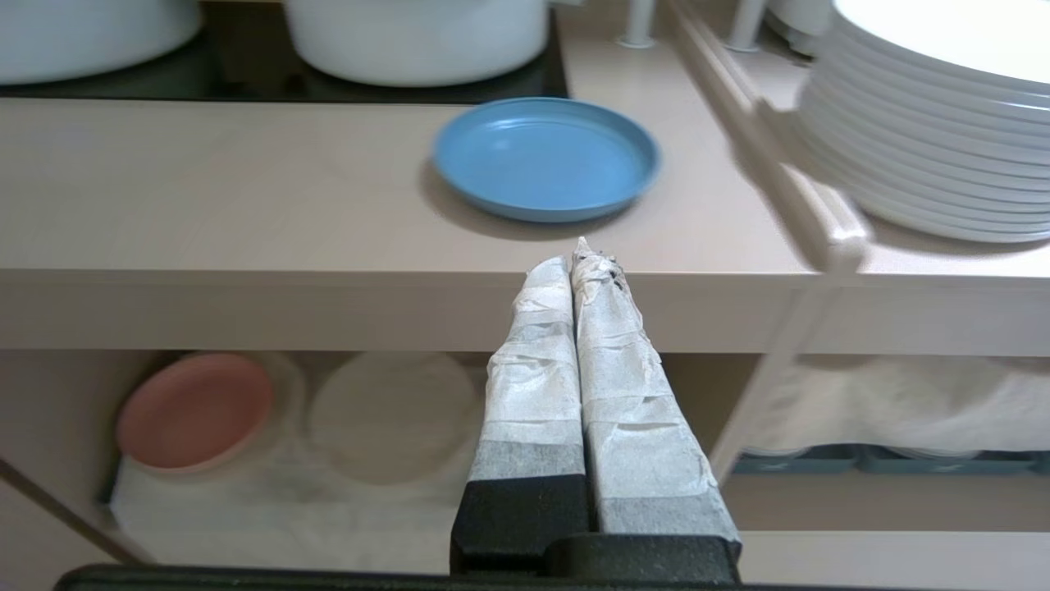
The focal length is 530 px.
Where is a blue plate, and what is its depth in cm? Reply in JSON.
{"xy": [548, 161], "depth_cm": 47.4}
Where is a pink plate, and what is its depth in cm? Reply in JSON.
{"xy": [194, 413], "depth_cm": 74.5}
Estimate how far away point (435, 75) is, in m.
0.56
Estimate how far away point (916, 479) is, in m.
0.79
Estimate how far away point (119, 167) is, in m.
0.46
